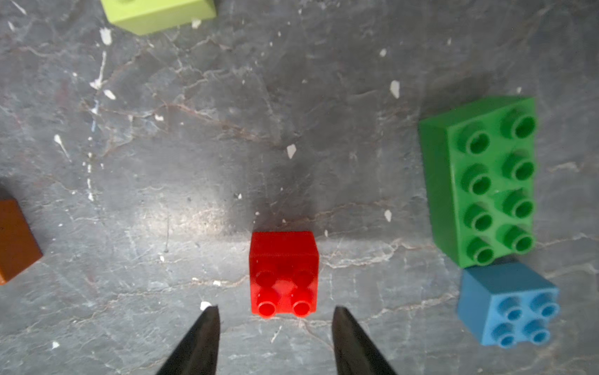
camera range to the surface at (7, 80) (centimetres) ... 8.6
the surface at (393, 84)-the surface at (500, 302) closer to camera ... surface at (393, 84)
the surface at (483, 156) camera depth (centimetres) ... 10.0
shallower of the surface at (110, 214) and the surface at (125, 329) ... surface at (110, 214)
camera range to the surface at (270, 165) (centimetres) ... 11.1
range the surface at (393, 84) to the surface at (483, 156) (centimetres) ... 4.4
